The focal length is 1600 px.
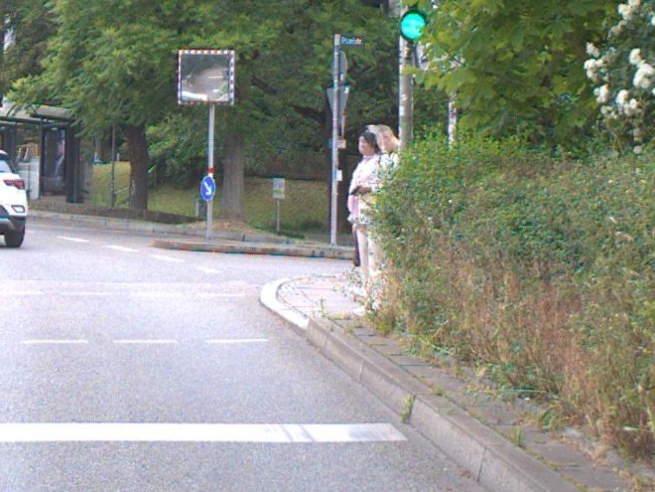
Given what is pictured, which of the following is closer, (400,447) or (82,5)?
(400,447)

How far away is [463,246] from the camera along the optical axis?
10391 mm

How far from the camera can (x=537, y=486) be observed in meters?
6.79

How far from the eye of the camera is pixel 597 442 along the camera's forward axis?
747cm

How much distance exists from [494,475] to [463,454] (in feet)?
1.53

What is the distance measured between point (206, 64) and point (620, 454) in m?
21.7

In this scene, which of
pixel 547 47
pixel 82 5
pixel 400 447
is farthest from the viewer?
pixel 82 5

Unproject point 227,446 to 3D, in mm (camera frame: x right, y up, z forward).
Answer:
(-501, -949, 8066)

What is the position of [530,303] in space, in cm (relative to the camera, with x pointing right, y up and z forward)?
(108, -29, 890)

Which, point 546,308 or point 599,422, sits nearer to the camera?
point 599,422

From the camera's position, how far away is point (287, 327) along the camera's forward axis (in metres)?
13.3

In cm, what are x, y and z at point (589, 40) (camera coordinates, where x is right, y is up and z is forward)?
(185, 140, 1165)

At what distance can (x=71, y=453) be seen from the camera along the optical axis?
25.2ft

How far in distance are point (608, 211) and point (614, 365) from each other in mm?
1007

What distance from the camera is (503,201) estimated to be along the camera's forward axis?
31.9 ft

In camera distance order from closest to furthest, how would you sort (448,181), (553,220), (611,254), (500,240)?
1. (611,254)
2. (553,220)
3. (500,240)
4. (448,181)

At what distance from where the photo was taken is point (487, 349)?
31.2 ft

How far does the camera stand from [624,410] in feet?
23.0

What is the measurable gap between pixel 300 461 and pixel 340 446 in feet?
1.41

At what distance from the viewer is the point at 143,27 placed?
109ft

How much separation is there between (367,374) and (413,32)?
11.4 ft

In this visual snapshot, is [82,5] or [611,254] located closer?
[611,254]

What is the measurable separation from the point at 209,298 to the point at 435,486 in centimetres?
865
